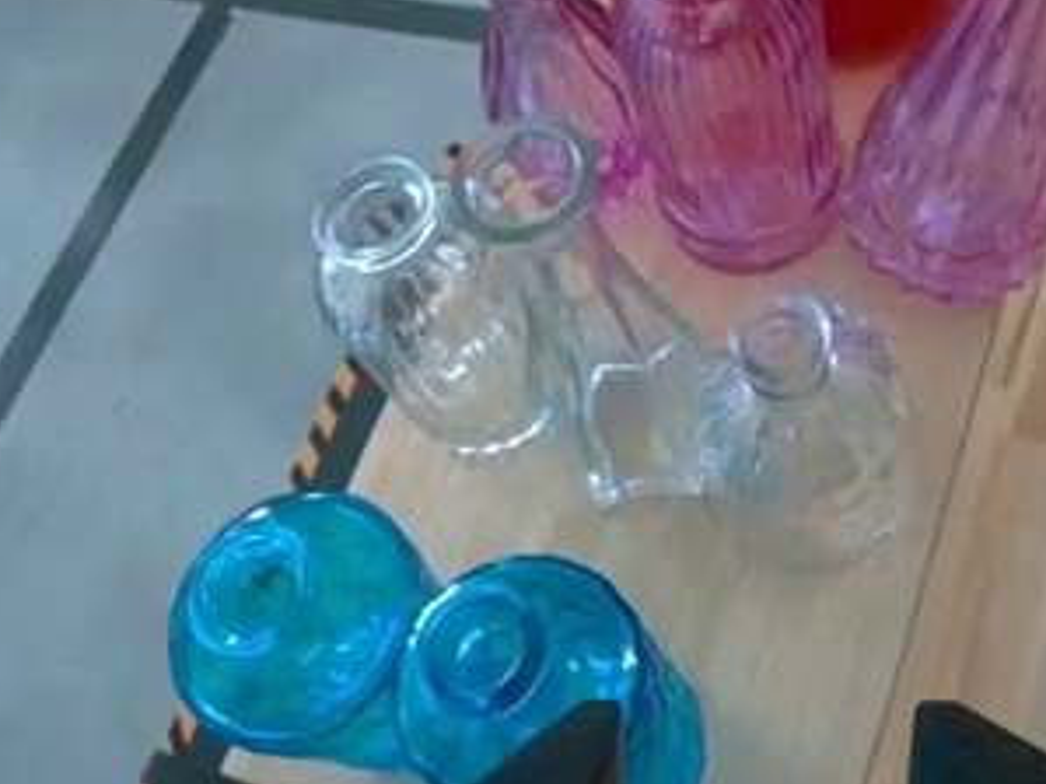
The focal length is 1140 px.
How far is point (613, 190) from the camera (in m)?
0.394
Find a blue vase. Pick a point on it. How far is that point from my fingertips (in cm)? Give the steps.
Where the fingertips would meet: pixel (784, 754), depth ~ 11.0 cm
Blue vase: pixel (309, 586), depth ~ 27.7 cm
Ahead = object depth - fingertip depth = 27.7 - 11.0 = 16.7 cm
Right of the fingertips ~ -10.1 cm
Down from the fingertips ~ -1.2 cm
Straight-line distance = sqrt(ahead**2 + right**2 + down**2) = sqrt(16.7**2 + (-10.1)**2 + (-1.2)**2) = 19.6 cm
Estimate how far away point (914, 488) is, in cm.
35.1
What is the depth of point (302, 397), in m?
1.654
